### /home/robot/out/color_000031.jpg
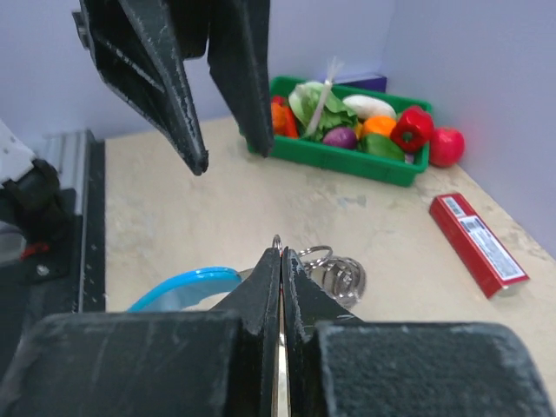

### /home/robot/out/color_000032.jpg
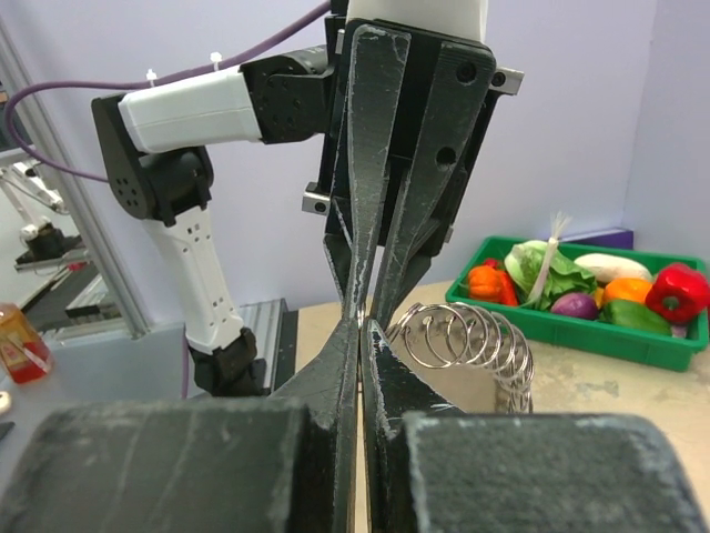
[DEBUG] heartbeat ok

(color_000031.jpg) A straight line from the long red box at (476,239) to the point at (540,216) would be 0.141m long.
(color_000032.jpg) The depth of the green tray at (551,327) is 0.672m.
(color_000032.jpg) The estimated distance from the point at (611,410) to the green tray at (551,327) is 0.145m.
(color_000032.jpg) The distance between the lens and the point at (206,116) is 0.353m.
